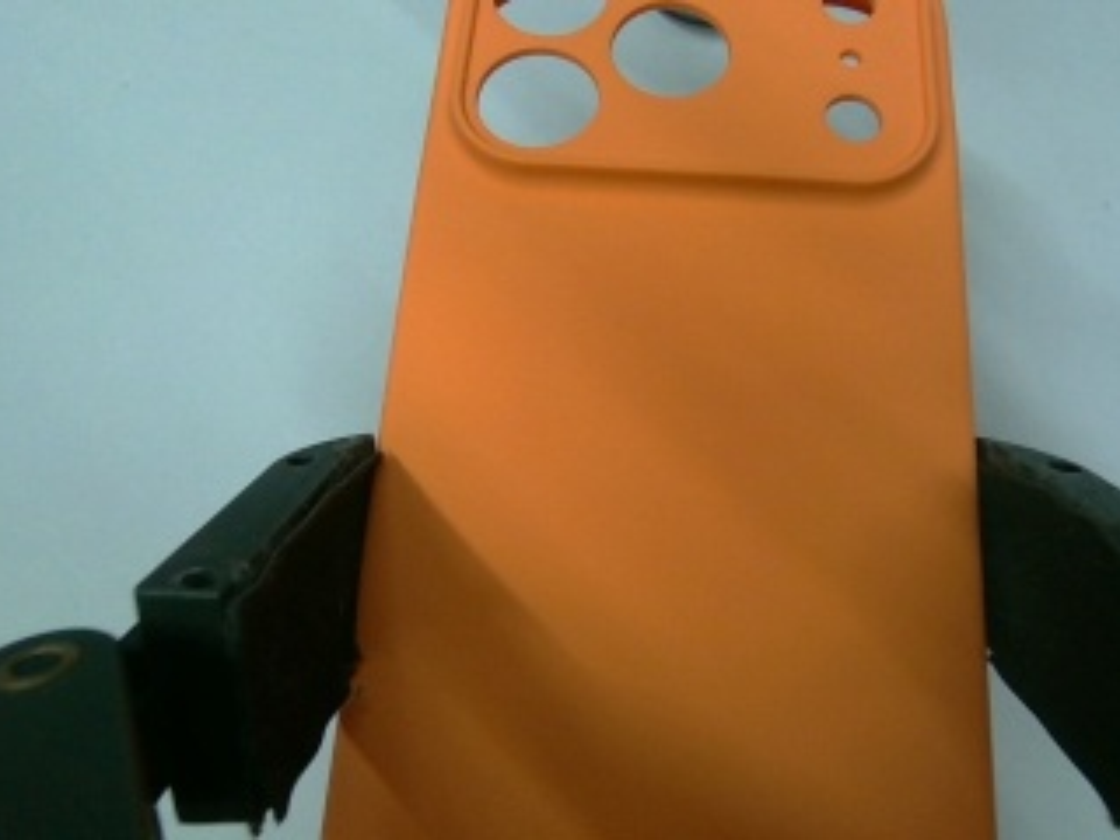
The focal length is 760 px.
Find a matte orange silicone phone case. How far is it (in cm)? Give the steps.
Pixel: (670, 600)
Edge pixels: (386, 420), (971, 420)
Apparent size = 971 - 386 = 585 px
Actual size ≈ 6.4 cm
Depth = focal length * actual size / apparent size = 760 * 6.4 / 585 = 8.3 cm
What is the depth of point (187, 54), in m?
0.186
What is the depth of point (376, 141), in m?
0.174
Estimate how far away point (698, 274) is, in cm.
8.7
